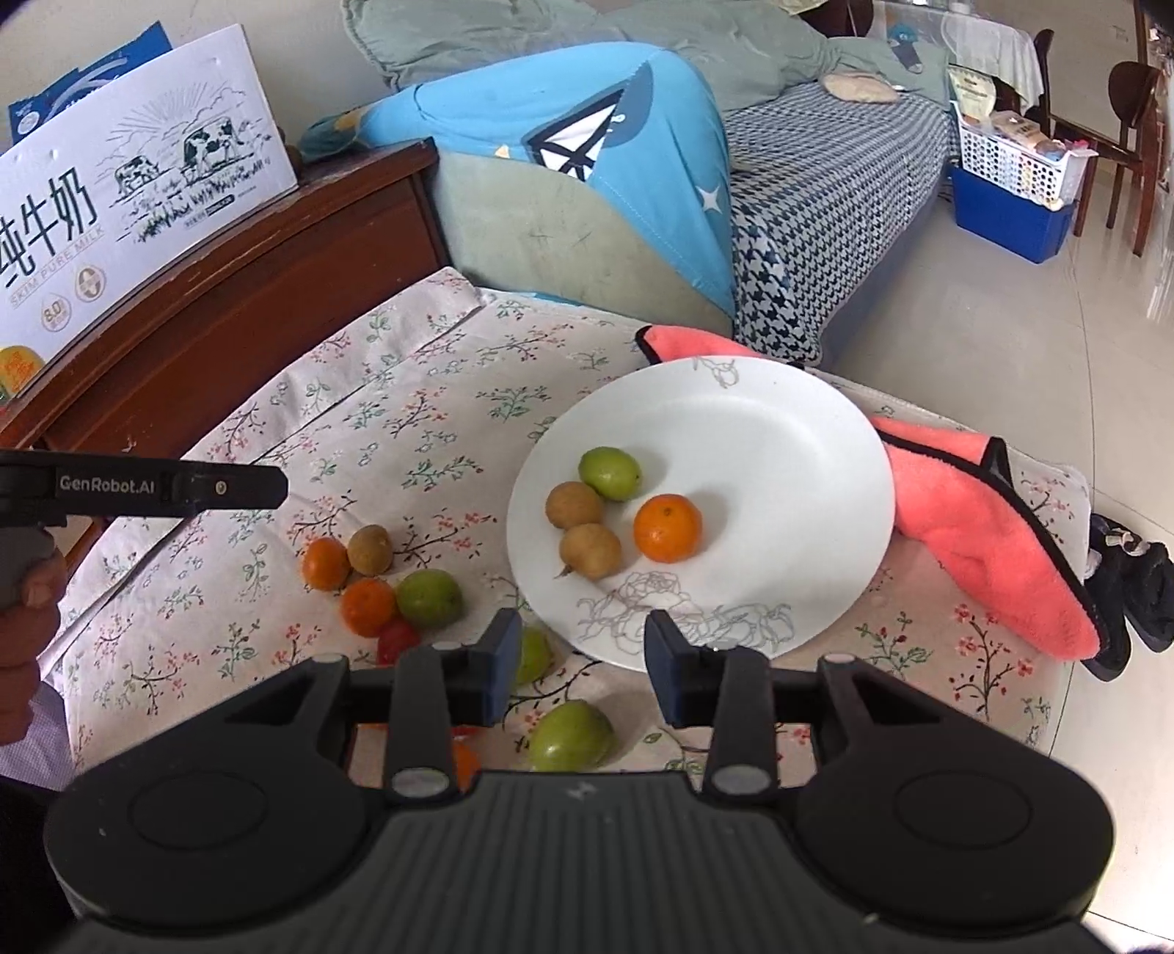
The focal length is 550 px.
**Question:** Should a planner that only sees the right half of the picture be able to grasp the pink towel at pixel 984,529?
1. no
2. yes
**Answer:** 2.

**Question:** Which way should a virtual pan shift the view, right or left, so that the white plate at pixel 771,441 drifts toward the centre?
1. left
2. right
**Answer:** 2.

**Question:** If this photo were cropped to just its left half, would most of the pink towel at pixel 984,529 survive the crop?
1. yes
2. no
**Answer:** 2.

